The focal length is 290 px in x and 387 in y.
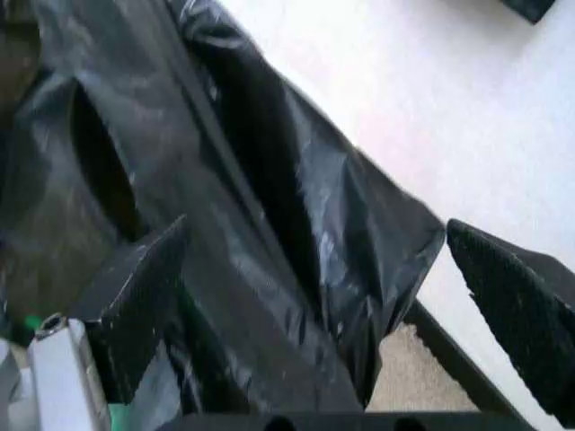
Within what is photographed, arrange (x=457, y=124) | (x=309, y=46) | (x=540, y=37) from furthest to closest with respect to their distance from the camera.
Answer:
(x=309, y=46) > (x=457, y=124) > (x=540, y=37)

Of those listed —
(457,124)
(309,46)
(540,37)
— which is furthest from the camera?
(309,46)

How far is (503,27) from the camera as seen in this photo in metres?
0.38

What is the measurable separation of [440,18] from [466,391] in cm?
51.4

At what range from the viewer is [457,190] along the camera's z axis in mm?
477

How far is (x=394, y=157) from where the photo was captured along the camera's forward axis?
522 millimetres

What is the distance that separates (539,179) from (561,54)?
12.4 cm

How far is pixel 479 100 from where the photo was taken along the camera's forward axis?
422 millimetres

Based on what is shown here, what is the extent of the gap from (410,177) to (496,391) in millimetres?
344

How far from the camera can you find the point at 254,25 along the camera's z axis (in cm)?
60.5

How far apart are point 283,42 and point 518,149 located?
423mm

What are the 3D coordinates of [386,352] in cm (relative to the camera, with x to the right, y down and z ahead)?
(19.5, 19.3, 55.4)

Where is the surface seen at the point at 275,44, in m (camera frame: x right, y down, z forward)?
(-0.019, -0.264, 0.591)

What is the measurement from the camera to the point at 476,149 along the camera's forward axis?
0.44m

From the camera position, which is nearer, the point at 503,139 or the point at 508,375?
the point at 503,139

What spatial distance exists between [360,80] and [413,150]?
131mm

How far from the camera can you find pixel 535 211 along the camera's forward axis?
42.3 centimetres

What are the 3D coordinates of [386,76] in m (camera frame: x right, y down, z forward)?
(0.172, -0.178, 0.488)

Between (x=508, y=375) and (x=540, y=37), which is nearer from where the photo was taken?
(x=540, y=37)

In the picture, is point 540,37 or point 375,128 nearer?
point 540,37

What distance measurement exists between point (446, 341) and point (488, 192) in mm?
237

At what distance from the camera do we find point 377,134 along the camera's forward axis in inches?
20.76

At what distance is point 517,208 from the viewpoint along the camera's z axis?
43.6 cm
